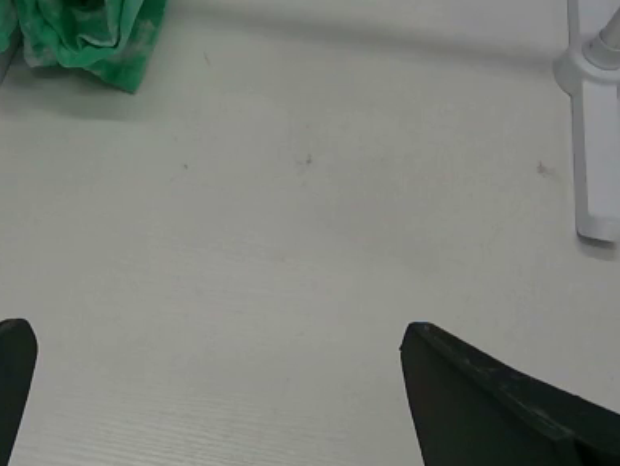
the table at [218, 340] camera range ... 15.9 inches
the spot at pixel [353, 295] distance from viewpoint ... 17.2 inches
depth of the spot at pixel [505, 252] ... 18.7 inches
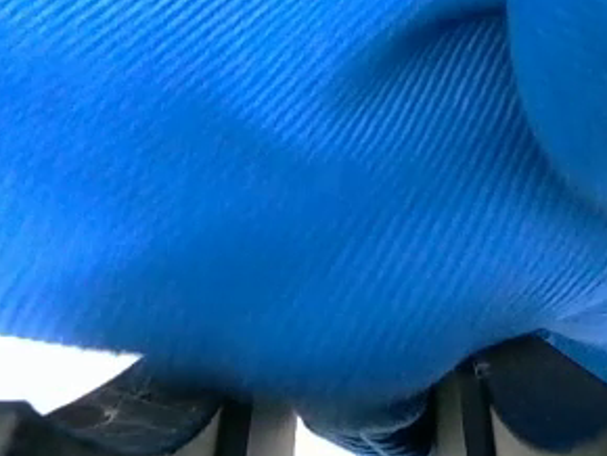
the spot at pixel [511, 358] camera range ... 3.6 inches
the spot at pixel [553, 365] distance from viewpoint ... 3.5 inches
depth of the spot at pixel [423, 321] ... 4.3 inches
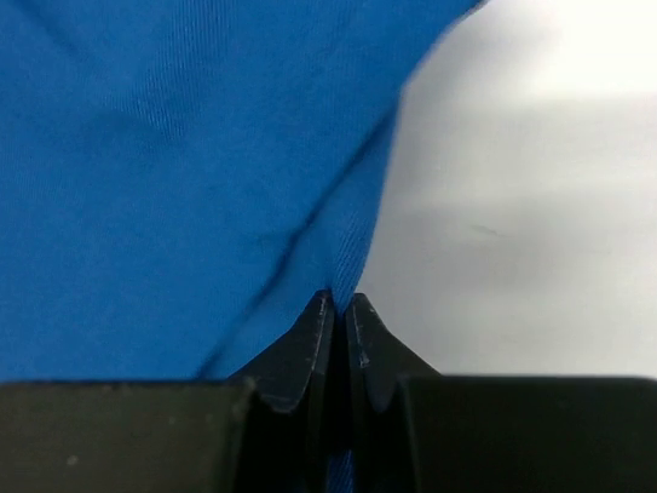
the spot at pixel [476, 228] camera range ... 7.8 inches
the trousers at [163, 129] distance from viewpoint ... 7.2 inches
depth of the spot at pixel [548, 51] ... 7.3 inches
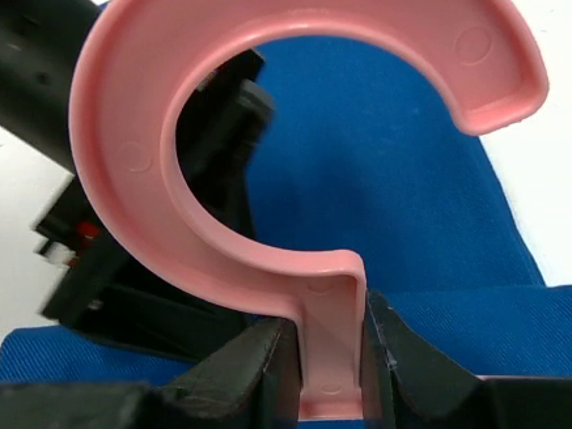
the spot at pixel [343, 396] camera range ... 5.3 inches
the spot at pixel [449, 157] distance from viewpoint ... 12.2 inches
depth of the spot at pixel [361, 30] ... 3.0 inches
